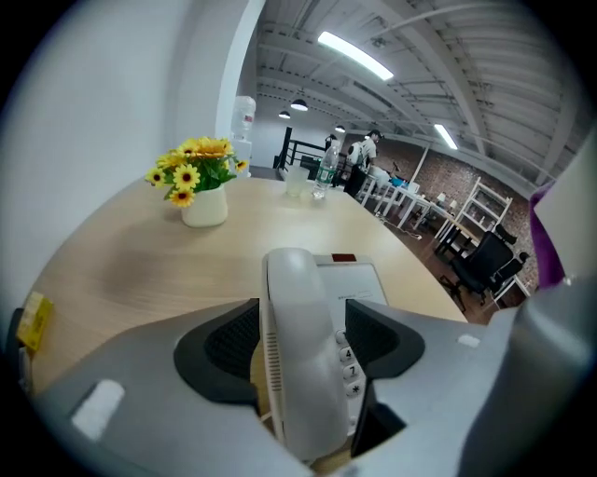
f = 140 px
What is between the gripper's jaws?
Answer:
A white corded-style desk telephone
what is distance of the handset located at [301, 346] to the camera
I need it in centimeters. Just the number.
Answer:
10.1
Which is closer to where the photo was taken from, the surface at [389, 248] or the surface at [198, 199]?
Answer:
surface at [198, 199]
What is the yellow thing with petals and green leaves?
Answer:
It is a bunch of yellow flowers in a white pot.
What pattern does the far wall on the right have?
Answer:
Reddish-brown brick
